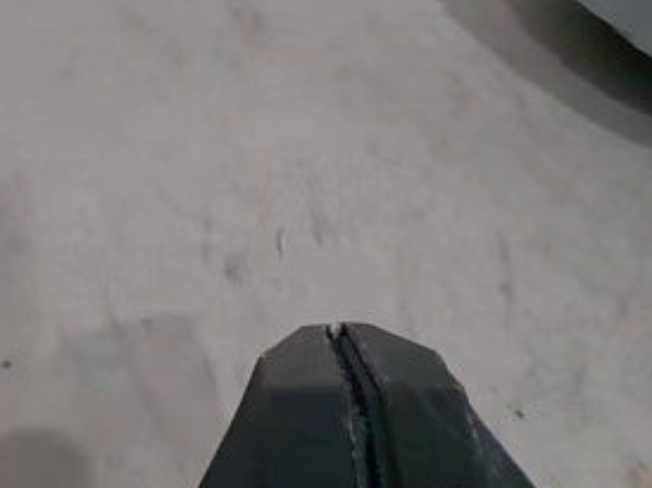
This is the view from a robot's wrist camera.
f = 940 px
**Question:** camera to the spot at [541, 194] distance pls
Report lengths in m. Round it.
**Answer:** 0.19 m

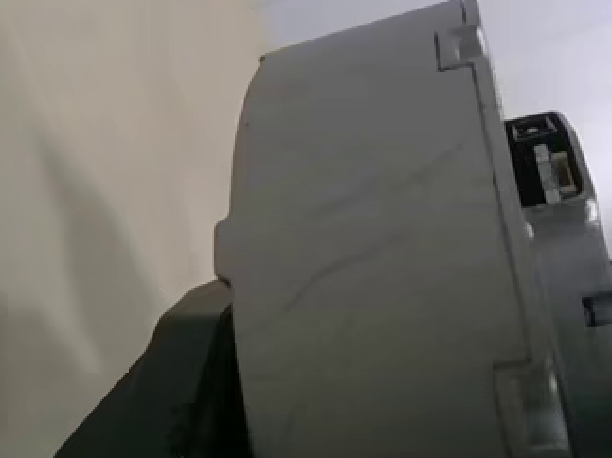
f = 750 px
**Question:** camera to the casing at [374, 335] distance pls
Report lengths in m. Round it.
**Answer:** 0.07 m

